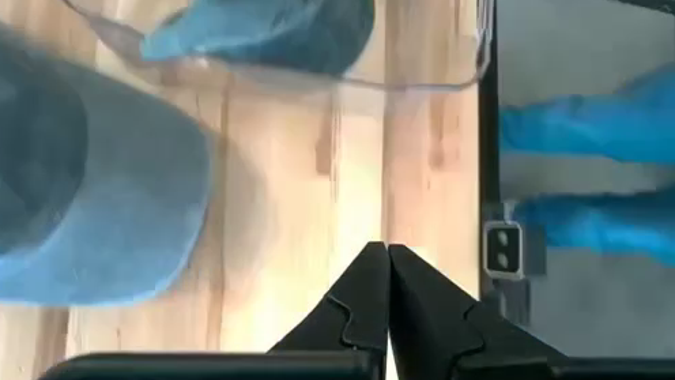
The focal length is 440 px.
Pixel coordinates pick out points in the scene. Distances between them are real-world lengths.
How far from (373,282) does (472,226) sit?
0.33 metres

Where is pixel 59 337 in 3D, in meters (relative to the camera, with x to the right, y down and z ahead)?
(-0.183, 0.097, 0.295)

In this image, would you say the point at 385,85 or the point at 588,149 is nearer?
the point at 385,85

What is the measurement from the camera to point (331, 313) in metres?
0.07

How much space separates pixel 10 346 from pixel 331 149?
0.838ft

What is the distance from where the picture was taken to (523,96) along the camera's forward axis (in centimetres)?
146.5

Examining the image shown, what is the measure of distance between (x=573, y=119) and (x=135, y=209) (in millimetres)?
946

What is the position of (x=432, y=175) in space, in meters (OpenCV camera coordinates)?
(0.084, -0.013, 0.387)

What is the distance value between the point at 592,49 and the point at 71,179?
180.1cm

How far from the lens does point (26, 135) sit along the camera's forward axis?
0.797 feet

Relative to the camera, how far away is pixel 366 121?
0.37 meters

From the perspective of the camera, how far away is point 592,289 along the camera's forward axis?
1.46 meters

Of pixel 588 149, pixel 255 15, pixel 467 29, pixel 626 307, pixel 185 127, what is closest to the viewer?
pixel 255 15

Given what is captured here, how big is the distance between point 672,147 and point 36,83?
925 mm

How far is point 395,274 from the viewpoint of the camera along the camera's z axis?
0.09 meters

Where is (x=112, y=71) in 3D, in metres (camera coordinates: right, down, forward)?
(-0.161, -0.085, 0.320)

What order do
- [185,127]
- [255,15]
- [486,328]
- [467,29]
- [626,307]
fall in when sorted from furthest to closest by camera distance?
[626,307]
[467,29]
[185,127]
[255,15]
[486,328]

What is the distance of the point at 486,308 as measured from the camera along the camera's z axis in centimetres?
7.2

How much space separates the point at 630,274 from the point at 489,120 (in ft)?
4.84

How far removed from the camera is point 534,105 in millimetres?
1079

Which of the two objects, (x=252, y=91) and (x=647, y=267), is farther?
(x=647, y=267)

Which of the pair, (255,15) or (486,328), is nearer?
(486,328)

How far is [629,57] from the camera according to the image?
164.4cm
